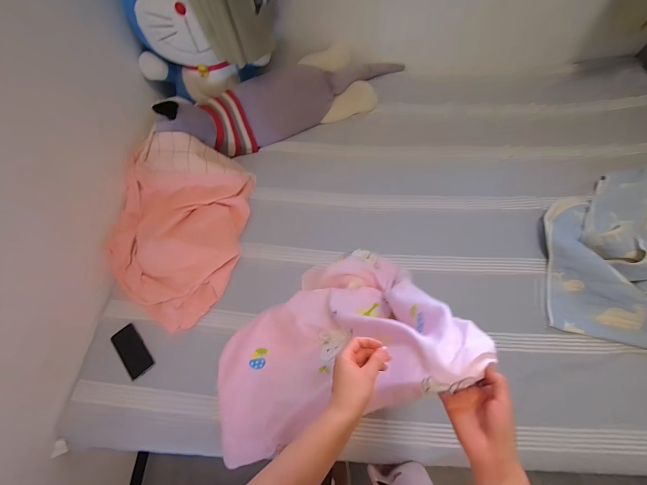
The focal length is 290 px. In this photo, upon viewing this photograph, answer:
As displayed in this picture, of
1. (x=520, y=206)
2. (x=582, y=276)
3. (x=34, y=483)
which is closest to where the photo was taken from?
(x=34, y=483)

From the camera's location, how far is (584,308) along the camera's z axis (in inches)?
32.61

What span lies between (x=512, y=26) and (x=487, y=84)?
0.612 feet

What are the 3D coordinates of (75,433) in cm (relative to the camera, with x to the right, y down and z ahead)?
(-67.3, 51.8, 79.5)

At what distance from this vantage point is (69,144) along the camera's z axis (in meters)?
0.63

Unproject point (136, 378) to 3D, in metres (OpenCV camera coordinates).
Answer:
(-0.537, 0.389, 0.841)

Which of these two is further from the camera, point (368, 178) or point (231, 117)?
point (368, 178)

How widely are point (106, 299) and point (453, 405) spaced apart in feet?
3.28

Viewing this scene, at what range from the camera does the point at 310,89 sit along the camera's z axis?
117.9cm

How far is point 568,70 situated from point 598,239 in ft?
2.26

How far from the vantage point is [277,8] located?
3.496 feet

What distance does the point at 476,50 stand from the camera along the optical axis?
44.17 inches

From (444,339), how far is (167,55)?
48.94 inches

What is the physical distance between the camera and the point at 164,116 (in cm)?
94.2

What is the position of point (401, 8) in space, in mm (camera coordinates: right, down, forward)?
(307, -923, 1156)

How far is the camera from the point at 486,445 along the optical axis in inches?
13.31

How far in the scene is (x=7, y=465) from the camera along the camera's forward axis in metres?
0.60

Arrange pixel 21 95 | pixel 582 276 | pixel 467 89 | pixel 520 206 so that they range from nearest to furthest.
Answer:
pixel 21 95 → pixel 582 276 → pixel 520 206 → pixel 467 89

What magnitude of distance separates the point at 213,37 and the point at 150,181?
530mm

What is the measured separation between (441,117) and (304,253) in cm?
81.9

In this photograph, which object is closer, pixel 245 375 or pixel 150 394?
pixel 245 375

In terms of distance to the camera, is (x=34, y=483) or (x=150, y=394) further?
(x=150, y=394)

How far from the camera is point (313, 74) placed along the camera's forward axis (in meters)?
1.16
